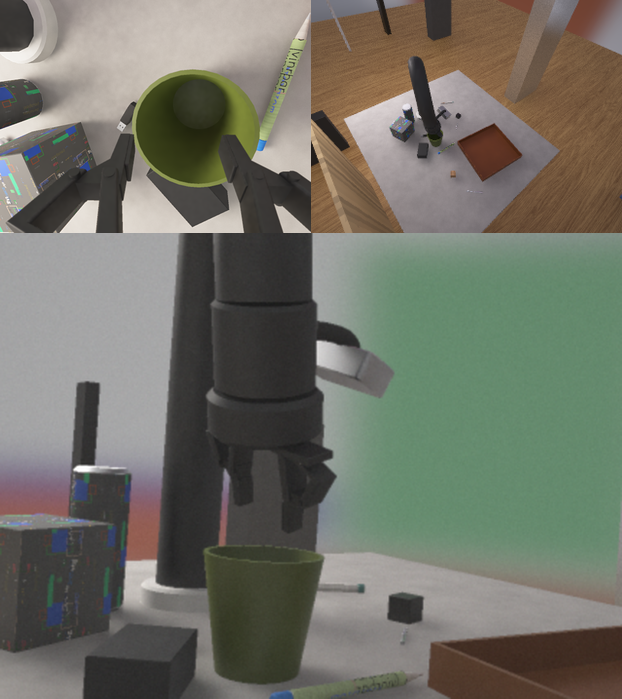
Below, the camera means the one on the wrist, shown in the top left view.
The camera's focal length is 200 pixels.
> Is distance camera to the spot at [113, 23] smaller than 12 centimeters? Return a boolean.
False
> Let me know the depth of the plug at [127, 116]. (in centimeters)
22.8 centimeters.
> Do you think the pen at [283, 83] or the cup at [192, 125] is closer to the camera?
The pen.
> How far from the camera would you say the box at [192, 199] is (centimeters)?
21.4 centimeters.
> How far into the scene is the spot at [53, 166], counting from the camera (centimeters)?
21.1 centimeters.
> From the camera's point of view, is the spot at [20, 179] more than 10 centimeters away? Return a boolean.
True
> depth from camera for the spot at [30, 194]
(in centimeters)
19.5 centimeters.
